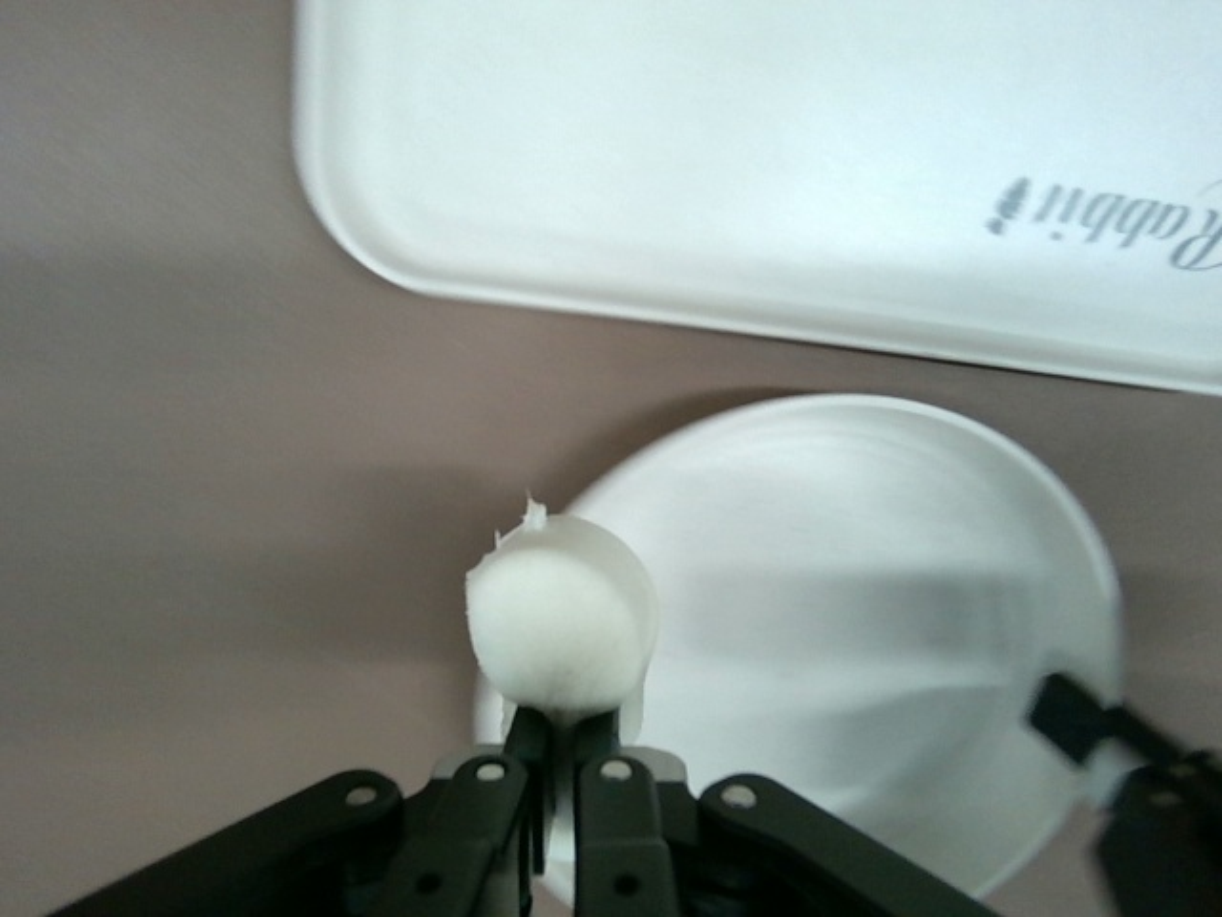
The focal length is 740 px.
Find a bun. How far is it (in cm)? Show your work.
Pixel: (562, 614)
Edges: (561, 516), (561, 717)
Span in pixels = 717 - 516 = 201 px
True span ≈ 3.7 cm
Depth = focal length · true span / span in pixels = 740 · 3.7 / 201 = 13.6 cm
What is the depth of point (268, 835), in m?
0.102
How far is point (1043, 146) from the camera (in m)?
0.205
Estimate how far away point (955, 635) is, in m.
0.212
